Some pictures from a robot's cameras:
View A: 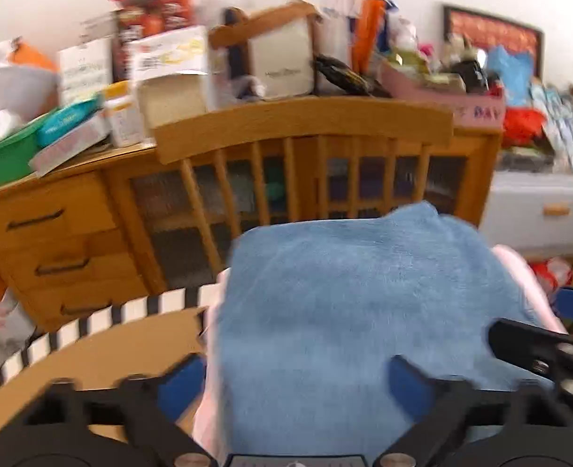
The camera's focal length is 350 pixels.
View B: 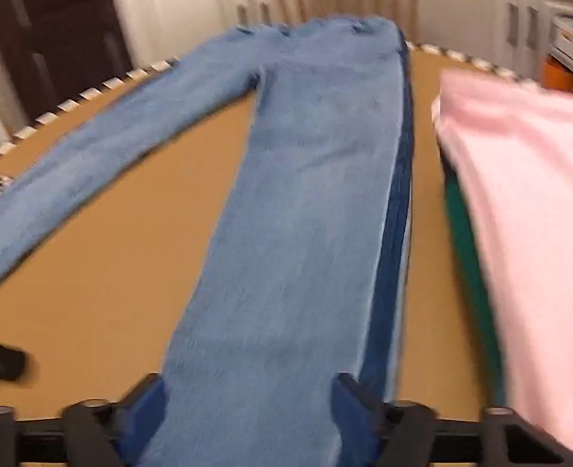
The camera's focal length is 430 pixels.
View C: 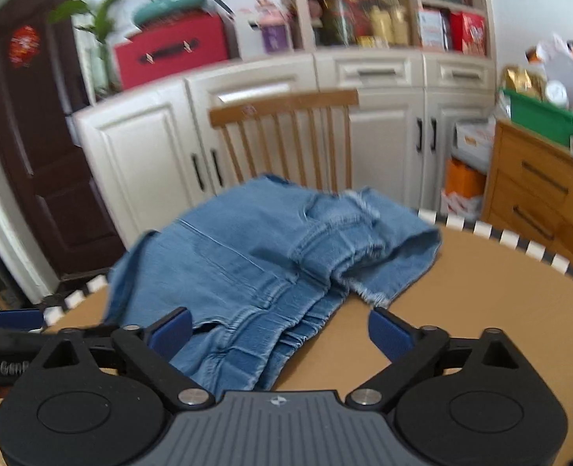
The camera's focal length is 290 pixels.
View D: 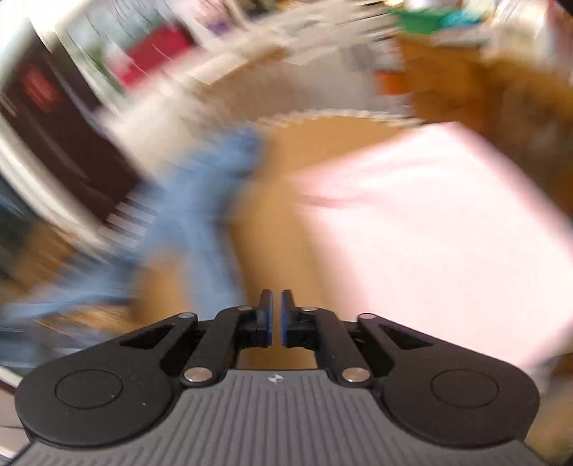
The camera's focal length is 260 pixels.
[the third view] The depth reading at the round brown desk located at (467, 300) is 10.5 inches.
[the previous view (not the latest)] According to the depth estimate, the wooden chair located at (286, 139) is 35.6 inches from the camera.
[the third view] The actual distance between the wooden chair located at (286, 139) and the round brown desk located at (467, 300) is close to 30.0 inches.
